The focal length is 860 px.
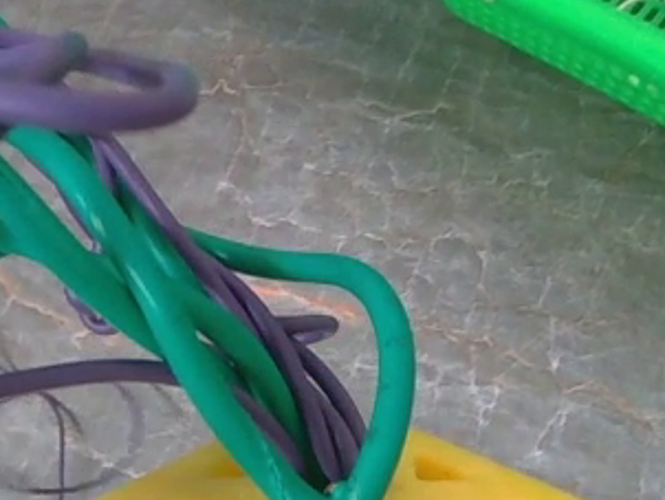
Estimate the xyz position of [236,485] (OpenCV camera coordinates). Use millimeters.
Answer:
(-8, 21, 79)

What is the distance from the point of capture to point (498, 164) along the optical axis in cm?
34.3

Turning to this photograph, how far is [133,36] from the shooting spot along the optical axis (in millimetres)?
426

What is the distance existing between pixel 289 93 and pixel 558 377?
17.1cm

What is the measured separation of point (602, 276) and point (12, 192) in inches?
10.68

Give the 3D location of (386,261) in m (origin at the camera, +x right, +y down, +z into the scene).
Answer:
(0.021, 0.004, 0.342)

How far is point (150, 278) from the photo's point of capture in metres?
0.075

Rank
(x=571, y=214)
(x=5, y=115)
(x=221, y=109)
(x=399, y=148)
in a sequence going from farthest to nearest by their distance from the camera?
(x=221, y=109) → (x=399, y=148) → (x=571, y=214) → (x=5, y=115)

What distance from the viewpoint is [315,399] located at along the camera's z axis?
0.087 m

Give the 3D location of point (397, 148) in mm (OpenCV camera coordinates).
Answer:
(27, -43, 359)

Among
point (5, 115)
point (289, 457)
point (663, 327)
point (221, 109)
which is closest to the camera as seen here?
point (5, 115)

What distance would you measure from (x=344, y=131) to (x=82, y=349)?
0.142 metres

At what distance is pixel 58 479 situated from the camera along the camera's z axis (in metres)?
0.346

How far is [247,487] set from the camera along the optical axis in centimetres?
7.9

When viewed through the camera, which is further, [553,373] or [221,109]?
[221,109]

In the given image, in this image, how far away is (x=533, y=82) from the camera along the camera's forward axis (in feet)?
1.157

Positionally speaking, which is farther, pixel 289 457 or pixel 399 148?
pixel 399 148

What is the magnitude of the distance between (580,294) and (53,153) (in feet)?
0.875

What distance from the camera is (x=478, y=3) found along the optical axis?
316 mm

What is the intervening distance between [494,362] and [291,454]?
9.46 inches

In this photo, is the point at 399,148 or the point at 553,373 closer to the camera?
the point at 553,373

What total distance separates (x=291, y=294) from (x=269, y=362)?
0.868 feet

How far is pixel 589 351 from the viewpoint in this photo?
307 millimetres
